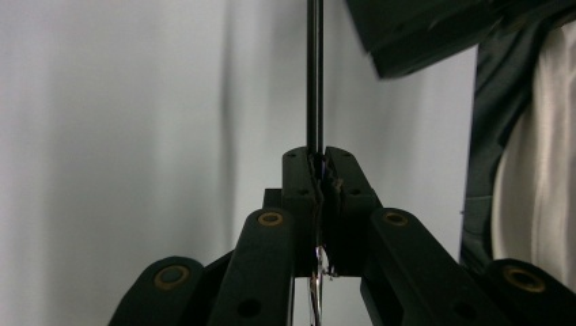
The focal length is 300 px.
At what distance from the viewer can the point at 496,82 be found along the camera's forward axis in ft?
0.833

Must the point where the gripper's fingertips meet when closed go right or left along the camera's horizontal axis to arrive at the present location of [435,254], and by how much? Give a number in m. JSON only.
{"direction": "right", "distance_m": 0.020}

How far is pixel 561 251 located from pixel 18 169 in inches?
15.58

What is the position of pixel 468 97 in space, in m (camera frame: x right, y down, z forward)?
(0.130, -0.048, 0.212)

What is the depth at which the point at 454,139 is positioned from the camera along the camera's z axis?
0.213 metres

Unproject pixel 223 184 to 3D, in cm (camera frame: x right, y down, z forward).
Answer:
(-4.1, 1.3, 18.5)

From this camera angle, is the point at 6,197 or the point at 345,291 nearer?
the point at 6,197

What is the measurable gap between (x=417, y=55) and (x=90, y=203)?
18.6 centimetres

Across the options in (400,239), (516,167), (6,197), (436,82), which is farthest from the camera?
(516,167)

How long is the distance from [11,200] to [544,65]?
0.390 meters

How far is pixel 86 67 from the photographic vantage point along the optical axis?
6.52 inches

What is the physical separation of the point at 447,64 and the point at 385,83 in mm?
50

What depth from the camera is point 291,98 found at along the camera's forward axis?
18.9cm

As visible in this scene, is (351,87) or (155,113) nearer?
(155,113)

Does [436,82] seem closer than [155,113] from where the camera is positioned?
No

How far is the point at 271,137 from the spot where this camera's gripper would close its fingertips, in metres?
0.081

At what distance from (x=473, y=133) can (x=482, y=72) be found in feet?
0.172

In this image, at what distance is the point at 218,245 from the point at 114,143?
8.7cm

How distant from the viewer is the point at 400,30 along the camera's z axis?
0.088 meters

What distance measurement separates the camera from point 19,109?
6.36 inches

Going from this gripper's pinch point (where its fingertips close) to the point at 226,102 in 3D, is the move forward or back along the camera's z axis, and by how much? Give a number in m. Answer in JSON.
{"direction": "forward", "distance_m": 0.068}

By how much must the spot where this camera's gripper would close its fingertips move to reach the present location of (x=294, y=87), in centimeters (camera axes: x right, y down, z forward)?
(-0.6, -5.6, 7.5)

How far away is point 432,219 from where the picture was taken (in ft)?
0.706

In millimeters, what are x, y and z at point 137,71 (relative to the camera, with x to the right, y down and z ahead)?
(-87, -54, 171)

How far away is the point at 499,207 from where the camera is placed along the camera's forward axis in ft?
0.867

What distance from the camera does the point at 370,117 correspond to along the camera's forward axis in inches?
7.85

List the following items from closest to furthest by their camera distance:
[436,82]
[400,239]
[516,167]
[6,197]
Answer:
1. [400,239]
2. [6,197]
3. [436,82]
4. [516,167]
